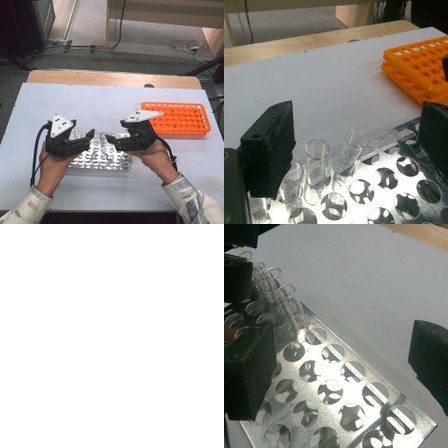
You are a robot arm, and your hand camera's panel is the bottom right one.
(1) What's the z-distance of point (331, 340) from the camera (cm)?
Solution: approximately 17.4 cm
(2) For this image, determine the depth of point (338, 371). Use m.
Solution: approximately 0.157 m
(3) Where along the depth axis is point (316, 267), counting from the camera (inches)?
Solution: approximately 13.6 in
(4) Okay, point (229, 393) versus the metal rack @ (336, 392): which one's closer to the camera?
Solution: point (229, 393)
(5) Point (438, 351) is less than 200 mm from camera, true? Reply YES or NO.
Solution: YES
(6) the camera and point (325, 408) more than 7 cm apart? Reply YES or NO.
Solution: YES
